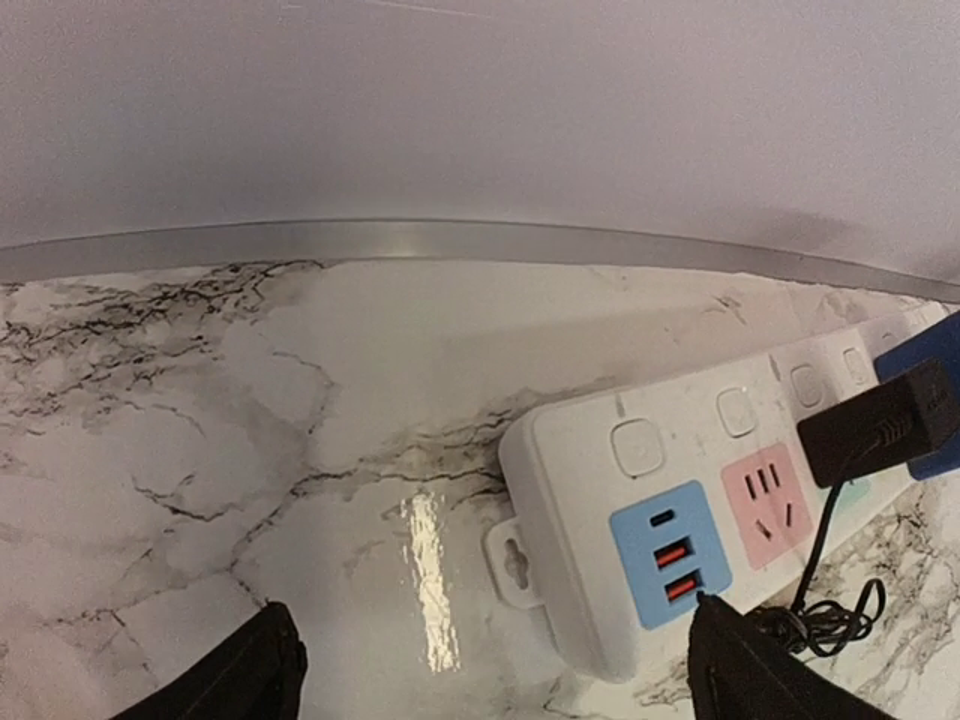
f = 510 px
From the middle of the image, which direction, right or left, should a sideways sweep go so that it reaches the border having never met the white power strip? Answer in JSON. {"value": "left"}
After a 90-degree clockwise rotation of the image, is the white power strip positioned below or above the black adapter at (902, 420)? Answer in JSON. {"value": "above"}
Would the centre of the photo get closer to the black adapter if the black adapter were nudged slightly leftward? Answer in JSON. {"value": "yes"}
